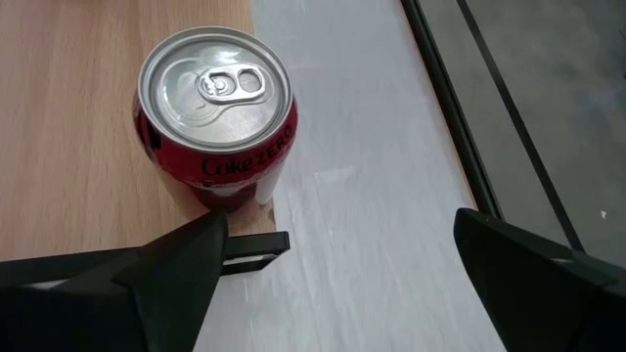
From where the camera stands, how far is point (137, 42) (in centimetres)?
26.3

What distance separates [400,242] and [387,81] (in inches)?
9.82

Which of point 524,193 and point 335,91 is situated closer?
point 335,91

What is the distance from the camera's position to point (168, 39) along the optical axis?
11.6cm

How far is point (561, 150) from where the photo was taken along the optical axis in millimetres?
1732

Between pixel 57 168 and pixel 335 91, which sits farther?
pixel 335 91

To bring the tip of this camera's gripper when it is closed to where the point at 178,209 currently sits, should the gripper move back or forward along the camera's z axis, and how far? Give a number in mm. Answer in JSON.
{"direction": "forward", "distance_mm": 109}

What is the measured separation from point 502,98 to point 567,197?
614 mm

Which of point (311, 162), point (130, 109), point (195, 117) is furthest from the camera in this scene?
point (311, 162)

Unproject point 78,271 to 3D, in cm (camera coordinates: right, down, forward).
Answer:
(-12.1, 4.9, 16.4)

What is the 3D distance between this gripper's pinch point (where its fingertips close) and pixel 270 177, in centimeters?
4.9

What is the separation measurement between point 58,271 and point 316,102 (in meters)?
0.36

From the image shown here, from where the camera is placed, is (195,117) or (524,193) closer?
(195,117)

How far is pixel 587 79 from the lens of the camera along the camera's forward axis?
6.567ft

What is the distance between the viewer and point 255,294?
1.137ft

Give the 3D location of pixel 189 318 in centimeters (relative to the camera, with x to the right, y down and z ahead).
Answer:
(-3.2, 3.7, 8.3)

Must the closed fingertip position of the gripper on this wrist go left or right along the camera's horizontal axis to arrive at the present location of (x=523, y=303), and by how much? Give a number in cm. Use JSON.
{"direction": "right", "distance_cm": 4.0}

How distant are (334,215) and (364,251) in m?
0.06

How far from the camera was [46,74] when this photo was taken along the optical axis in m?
0.23

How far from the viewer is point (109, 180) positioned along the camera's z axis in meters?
0.22

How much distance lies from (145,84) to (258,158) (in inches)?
1.81

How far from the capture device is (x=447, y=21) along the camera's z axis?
1774 mm

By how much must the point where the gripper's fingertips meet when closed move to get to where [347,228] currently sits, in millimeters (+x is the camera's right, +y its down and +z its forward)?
(31, 45, 289)

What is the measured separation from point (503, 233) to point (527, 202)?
1.71m

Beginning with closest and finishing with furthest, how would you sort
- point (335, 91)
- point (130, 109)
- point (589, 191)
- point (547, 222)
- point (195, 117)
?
point (195, 117), point (130, 109), point (335, 91), point (547, 222), point (589, 191)

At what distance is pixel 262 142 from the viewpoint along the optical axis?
0.379 ft

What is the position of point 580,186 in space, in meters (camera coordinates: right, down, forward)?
(1.397, 0.049, 1.667)
